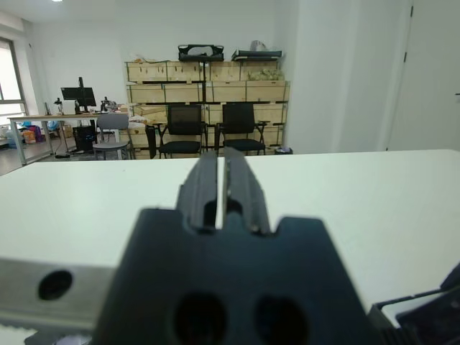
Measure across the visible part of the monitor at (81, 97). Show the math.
True span ≈ 43.1 cm
Edges: (63, 97), (93, 97)
Span in the image = 93 - 63 = 30 px
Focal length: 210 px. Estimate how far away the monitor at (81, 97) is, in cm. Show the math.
Distance from the camera = focal length × true span / span in the image = 210 × 43.1 / 30 = 301.7 cm
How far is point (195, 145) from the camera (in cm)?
270.0
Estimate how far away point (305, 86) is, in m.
2.67
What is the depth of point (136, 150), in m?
2.88
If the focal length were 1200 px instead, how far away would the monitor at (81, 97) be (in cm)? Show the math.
Distance from the camera = focal length × true span / span in the image = 1200 × 43.1 / 30 = 1724.0 cm
